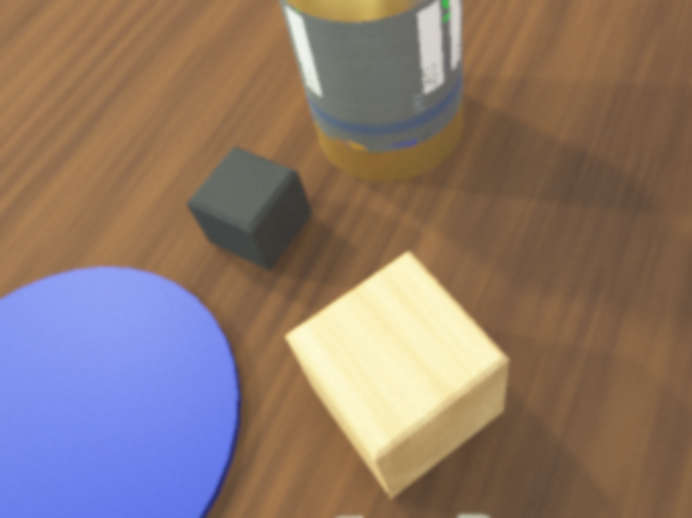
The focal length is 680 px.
Would the coaster seen at [56, 454] be farther from the viewpoint than the block seen at [402, 371]? Yes or no? yes
Would the cube seen at [251, 208] be farther from the viewpoint than the spot at [270, 152]? Yes or no? no
Would the spot at [3, 417] be farther from the viewpoint than the spot at [373, 516]? Yes or no? yes
Compute the depth of the spot at [228, 454] in camera coordinates. Give it in mm. It's roughly 181 mm from the lens.
